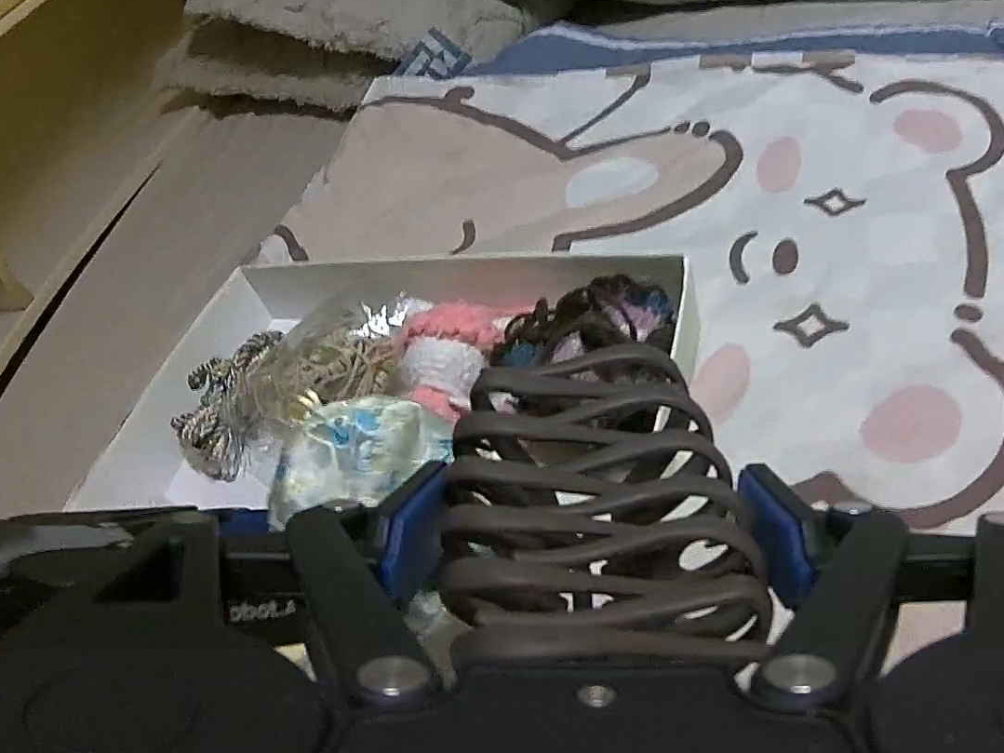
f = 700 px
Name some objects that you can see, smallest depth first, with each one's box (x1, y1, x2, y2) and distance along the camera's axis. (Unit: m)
- clear plastic bag: [269, 395, 452, 529], 0.230 m
- dark brown yarn bundle: [490, 274, 676, 415], 0.306 m
- pink and white yarn: [402, 301, 521, 422], 0.327 m
- white cardboard box: [66, 254, 699, 511], 0.351 m

